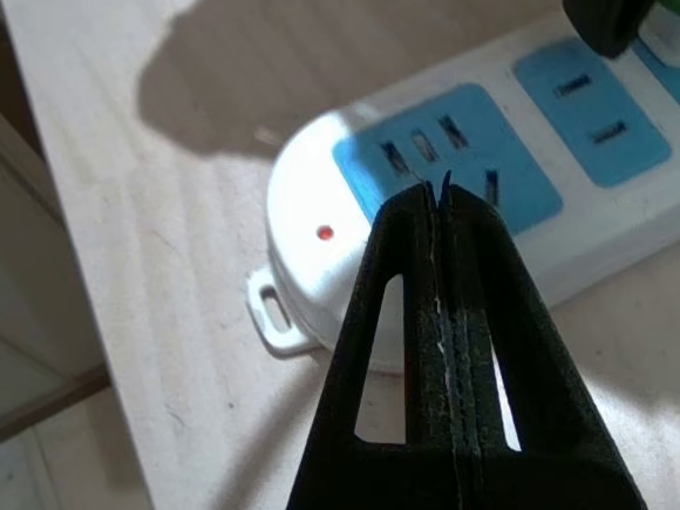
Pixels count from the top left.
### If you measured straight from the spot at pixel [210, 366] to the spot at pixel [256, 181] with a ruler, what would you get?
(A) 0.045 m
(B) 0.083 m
(A) 0.045 m

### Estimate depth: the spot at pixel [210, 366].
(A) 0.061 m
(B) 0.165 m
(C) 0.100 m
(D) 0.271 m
(B) 0.165 m

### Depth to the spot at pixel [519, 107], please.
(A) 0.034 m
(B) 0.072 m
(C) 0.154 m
(C) 0.154 m

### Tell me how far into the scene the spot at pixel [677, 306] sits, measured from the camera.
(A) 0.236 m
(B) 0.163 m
(B) 0.163 m

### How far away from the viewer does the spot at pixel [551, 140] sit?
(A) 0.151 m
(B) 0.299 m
(A) 0.151 m

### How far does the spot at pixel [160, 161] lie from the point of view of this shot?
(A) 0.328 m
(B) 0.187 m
(B) 0.187 m

